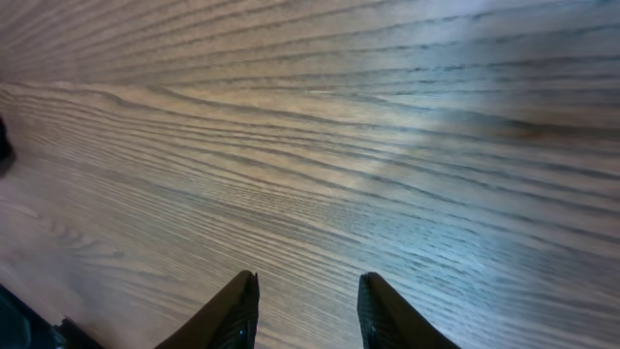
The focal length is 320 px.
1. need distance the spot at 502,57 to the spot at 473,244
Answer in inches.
Close to 3.0 inches.
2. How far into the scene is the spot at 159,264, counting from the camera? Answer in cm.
28.1 centimetres.
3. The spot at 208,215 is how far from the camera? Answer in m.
It's roughly 0.220 metres from the lens.
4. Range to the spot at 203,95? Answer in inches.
About 7.3 inches from the camera.
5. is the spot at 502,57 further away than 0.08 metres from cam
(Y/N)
Y
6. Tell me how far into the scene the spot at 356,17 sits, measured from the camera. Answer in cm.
Somewhere near 12.8 centimetres.
